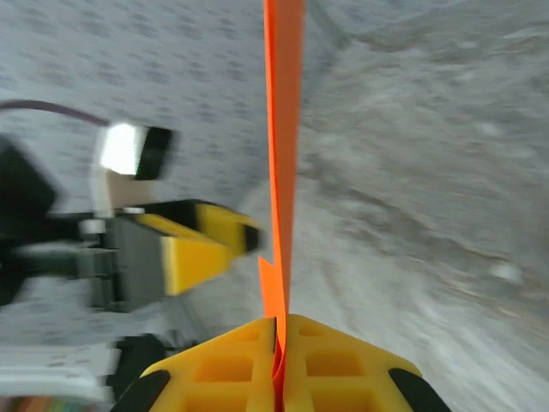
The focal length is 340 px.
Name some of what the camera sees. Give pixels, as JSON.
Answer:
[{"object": "orange paper", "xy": [280, 129]}]

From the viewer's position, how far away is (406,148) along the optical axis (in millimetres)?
473

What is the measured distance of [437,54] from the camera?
0.53 metres

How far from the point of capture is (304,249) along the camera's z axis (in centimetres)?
52.4

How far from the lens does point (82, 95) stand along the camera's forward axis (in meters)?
0.63

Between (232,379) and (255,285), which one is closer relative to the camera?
(232,379)

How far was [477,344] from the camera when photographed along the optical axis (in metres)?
0.29

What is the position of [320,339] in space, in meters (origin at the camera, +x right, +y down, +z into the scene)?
(0.010, 0.030, 0.075)

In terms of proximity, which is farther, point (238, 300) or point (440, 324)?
point (238, 300)

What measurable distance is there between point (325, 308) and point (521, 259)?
224 mm

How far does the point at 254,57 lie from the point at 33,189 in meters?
0.63

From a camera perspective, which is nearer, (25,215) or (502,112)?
(25,215)

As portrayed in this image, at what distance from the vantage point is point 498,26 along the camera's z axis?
46.2 centimetres

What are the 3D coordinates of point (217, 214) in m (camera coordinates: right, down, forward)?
(-0.048, 0.006, 0.274)

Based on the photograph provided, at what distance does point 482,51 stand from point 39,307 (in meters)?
0.90

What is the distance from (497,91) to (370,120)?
19.7 centimetres

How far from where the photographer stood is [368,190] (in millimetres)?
485

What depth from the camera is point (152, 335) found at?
1.584 feet
